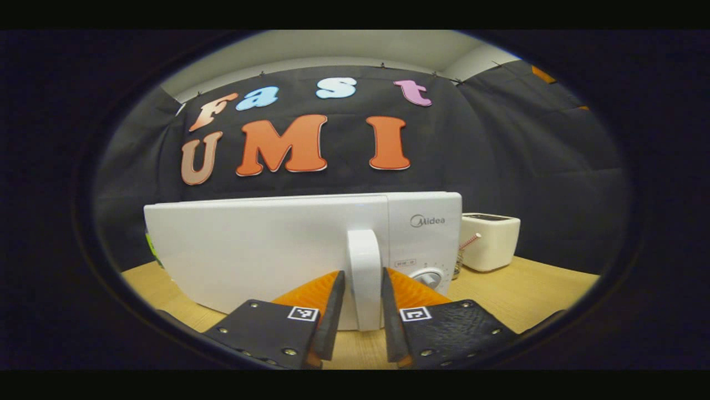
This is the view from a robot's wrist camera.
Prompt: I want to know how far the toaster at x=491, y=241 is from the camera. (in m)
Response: about 0.270 m

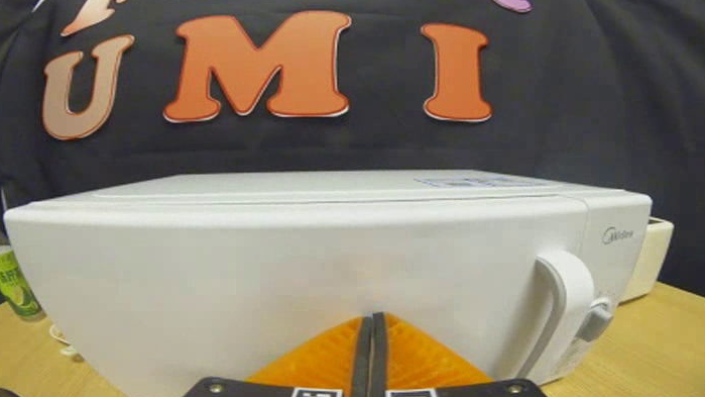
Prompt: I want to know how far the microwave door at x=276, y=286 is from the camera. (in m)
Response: about 0.132 m

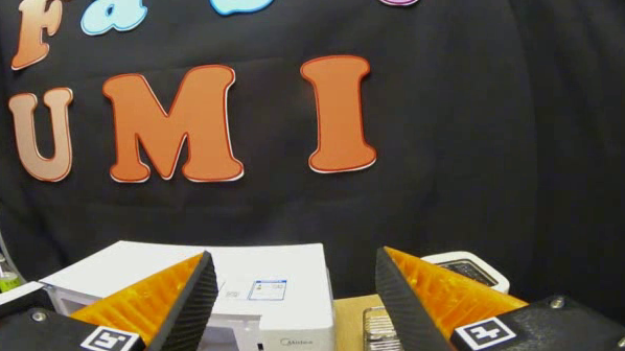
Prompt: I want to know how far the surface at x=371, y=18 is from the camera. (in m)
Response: about 0.742 m

